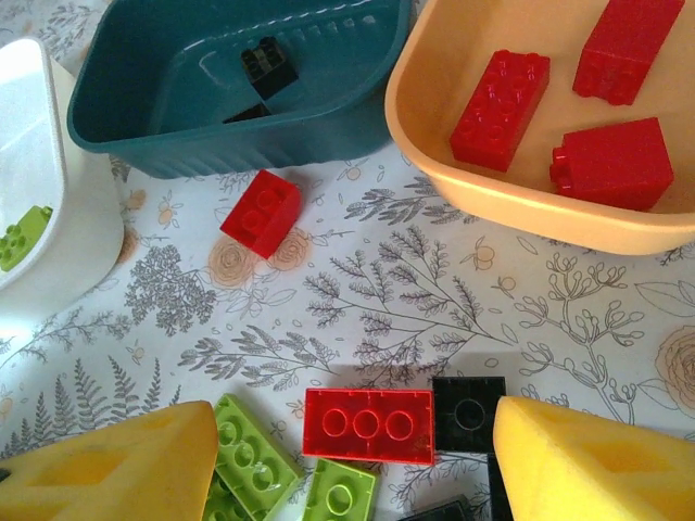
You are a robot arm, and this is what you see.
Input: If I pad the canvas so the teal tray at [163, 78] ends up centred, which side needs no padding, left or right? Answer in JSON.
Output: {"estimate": "right"}
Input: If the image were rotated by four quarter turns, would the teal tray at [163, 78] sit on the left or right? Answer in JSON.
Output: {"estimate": "left"}
